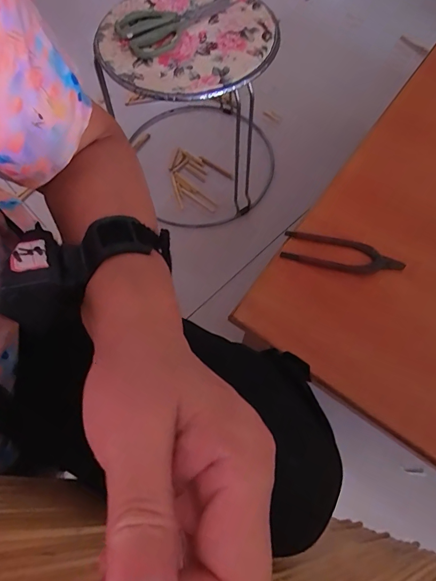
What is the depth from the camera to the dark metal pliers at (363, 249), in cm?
50.0
